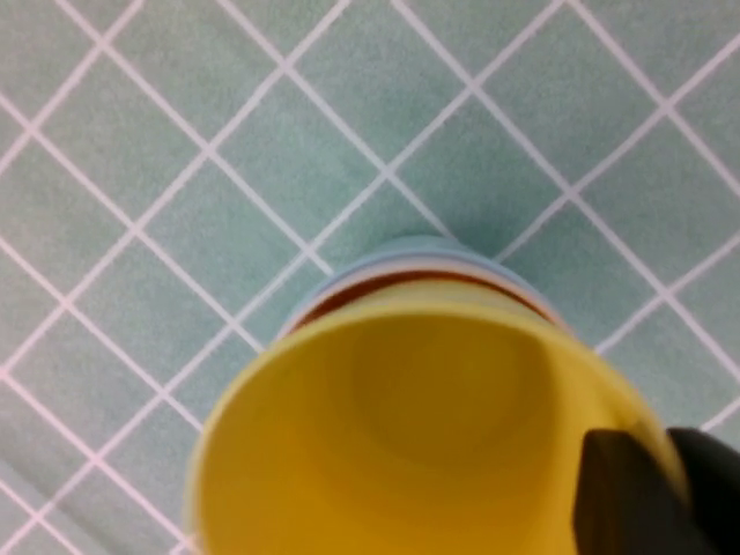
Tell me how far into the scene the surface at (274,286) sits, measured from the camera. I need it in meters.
That's 0.269 m.
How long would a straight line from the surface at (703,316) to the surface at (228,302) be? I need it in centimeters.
Around 17.8 cm, point to point.
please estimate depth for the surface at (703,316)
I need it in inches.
The camera is 10.2 in from the surface at (703,316).
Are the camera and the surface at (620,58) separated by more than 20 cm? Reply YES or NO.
YES
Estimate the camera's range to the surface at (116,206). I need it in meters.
The camera is 0.267 m from the surface at (116,206).
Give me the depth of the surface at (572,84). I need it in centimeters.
It's 24.4 cm away.
